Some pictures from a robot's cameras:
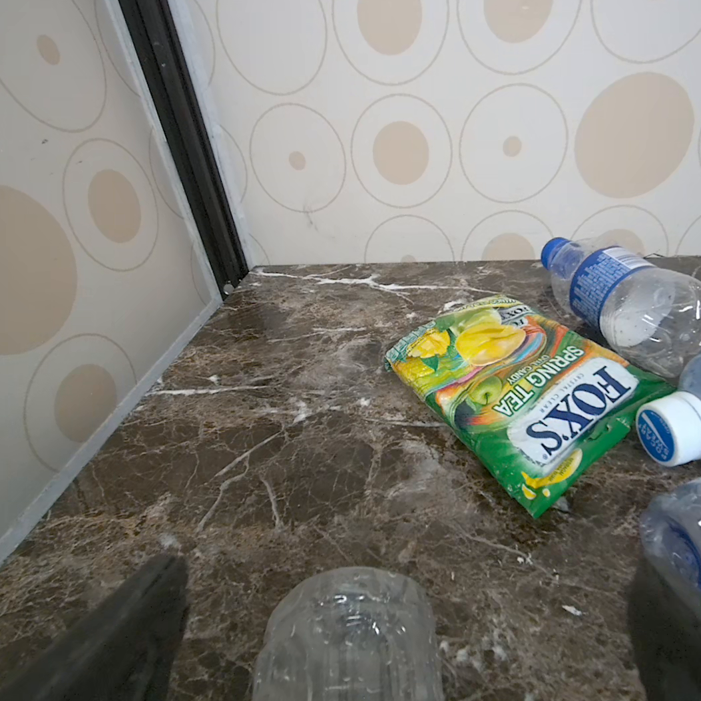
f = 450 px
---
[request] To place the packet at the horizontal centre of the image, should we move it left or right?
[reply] left
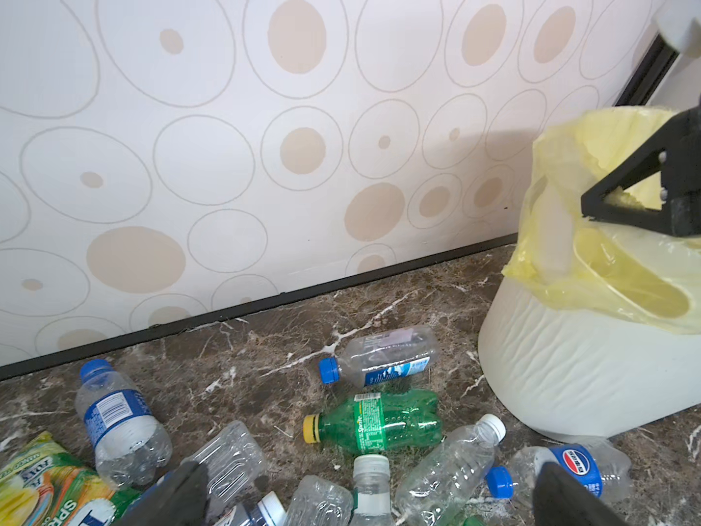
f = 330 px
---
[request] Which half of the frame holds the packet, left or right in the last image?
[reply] left
